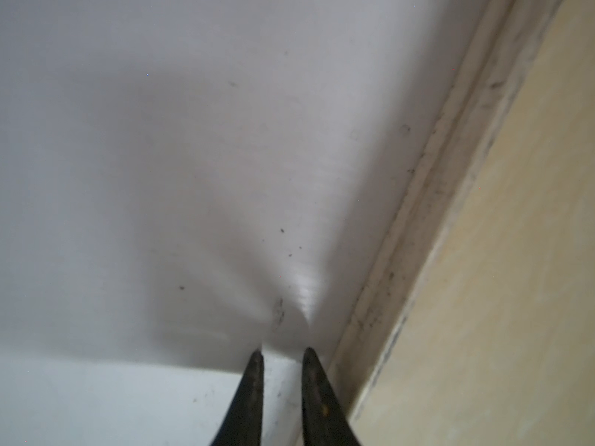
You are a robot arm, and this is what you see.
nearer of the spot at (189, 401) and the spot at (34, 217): The spot at (34, 217).
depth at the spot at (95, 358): 7.4 centimeters.
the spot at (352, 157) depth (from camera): 7.2 centimeters.
